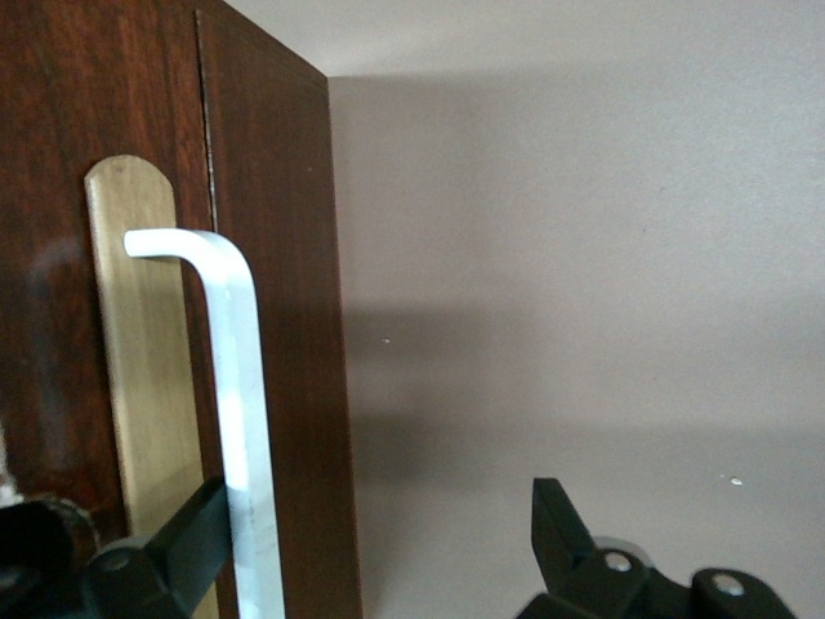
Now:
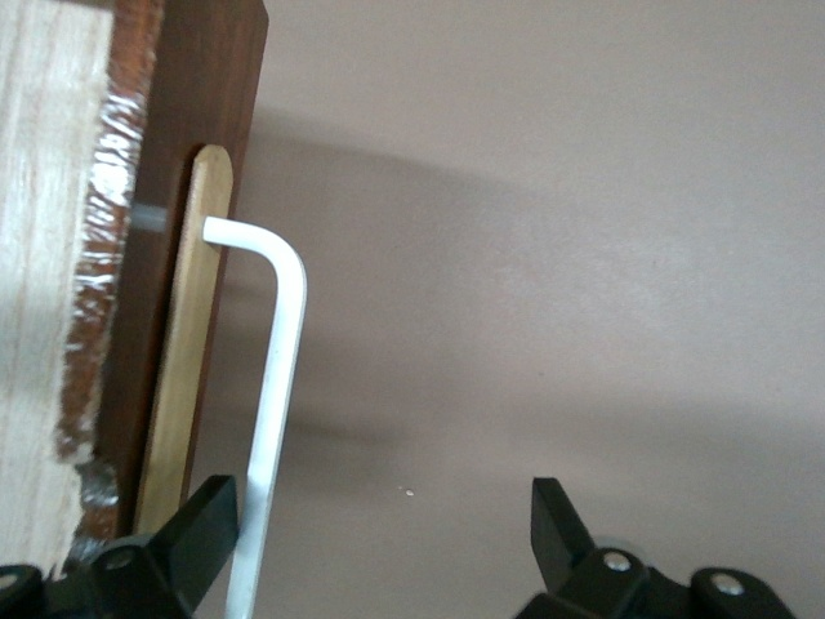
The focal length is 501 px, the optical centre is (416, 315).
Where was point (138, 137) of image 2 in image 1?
moved
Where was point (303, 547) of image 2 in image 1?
hidden
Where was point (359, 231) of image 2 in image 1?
[612, 181]
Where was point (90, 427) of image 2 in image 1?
moved
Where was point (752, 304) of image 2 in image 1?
out of view
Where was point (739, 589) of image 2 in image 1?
on the gripper
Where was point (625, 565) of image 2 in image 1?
on the gripper
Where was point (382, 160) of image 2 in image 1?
[625, 87]
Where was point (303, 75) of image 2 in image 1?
[508, 18]
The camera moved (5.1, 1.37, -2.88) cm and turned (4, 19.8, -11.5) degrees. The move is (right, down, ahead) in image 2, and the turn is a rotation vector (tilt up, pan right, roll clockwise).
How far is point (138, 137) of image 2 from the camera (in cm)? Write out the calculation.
Same point in image 1: it moved, so can't triangulate
Depth by eye ≈ 11.3 cm
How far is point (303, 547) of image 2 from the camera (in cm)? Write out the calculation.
Same point in image 1: hidden, so can't triangulate
Depth by eye ≈ 30.0 cm
